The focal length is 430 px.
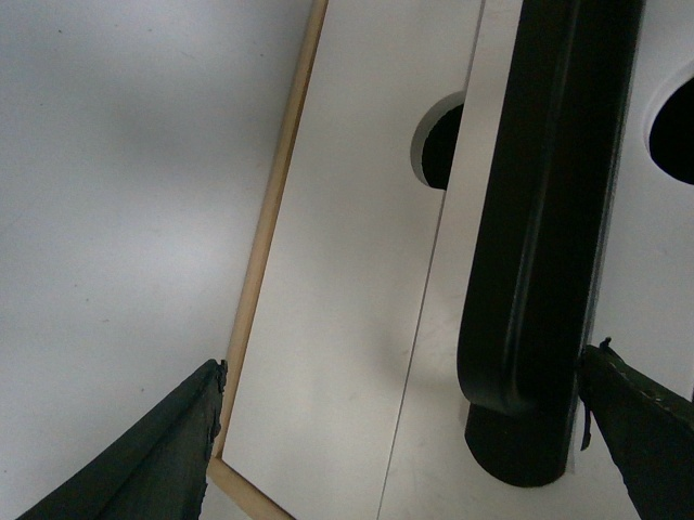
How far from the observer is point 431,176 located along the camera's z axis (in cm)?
17.2

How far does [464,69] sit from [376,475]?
0.506 feet

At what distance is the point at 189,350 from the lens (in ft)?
0.722

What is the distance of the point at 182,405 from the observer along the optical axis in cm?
8.1

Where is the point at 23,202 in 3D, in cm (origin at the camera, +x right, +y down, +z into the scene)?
(-12.6, -2.5, 16.6)

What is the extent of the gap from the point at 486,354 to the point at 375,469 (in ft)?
0.249

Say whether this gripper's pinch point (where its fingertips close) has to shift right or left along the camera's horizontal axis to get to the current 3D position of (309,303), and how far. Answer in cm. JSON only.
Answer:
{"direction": "left", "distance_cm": 2.5}

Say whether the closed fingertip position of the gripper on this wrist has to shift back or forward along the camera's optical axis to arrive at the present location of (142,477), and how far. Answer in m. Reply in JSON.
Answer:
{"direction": "back", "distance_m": 0.032}

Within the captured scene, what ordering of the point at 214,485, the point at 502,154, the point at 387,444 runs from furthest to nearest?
the point at 214,485 → the point at 387,444 → the point at 502,154

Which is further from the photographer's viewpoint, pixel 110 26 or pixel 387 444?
pixel 110 26

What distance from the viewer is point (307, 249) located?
0.683ft

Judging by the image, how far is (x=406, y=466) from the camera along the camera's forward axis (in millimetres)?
146

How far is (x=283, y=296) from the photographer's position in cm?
21.3

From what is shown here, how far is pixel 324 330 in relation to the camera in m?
0.187

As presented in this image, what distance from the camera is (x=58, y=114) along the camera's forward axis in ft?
0.565

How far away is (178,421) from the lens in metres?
0.078

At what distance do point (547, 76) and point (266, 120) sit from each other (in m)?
0.170

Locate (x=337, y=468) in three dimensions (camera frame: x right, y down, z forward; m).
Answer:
(-0.004, 0.078, 0.165)

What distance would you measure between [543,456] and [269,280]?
150 mm

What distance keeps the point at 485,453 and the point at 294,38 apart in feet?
0.786

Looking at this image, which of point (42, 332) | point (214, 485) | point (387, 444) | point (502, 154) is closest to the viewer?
point (502, 154)

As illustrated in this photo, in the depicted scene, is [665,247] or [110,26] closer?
[665,247]

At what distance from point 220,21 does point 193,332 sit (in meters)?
0.160

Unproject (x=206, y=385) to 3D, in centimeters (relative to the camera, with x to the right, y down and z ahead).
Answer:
(-3.0, 2.5, 9.0)

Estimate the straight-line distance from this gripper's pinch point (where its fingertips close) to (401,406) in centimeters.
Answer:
6.0

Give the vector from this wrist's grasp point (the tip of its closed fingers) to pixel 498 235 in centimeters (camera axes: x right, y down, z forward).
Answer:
(2.9, -3.0, 0.6)

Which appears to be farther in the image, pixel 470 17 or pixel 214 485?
pixel 214 485
